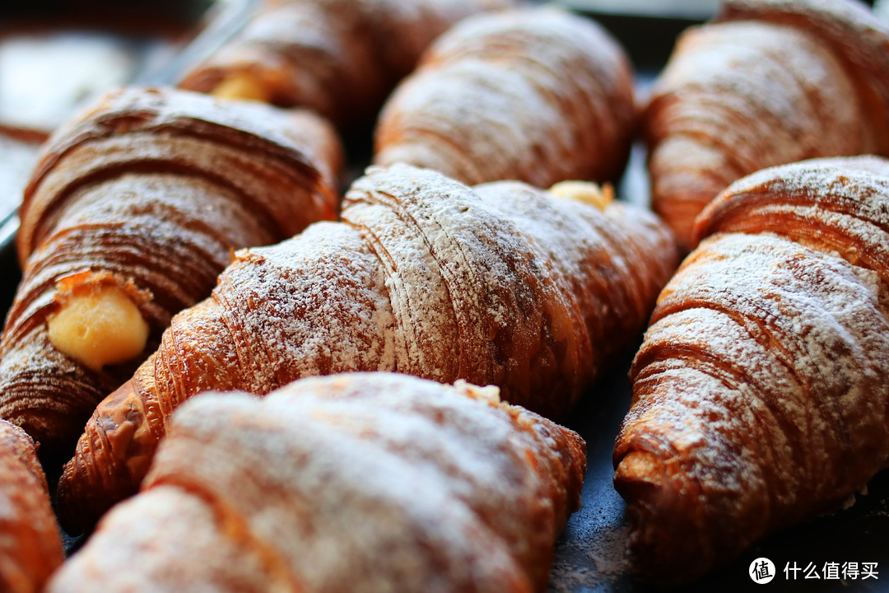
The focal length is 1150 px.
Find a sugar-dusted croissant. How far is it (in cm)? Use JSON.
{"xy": [397, 311], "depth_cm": 25.7}
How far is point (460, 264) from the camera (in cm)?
25.7
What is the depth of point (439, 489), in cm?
20.6
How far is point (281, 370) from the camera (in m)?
0.249
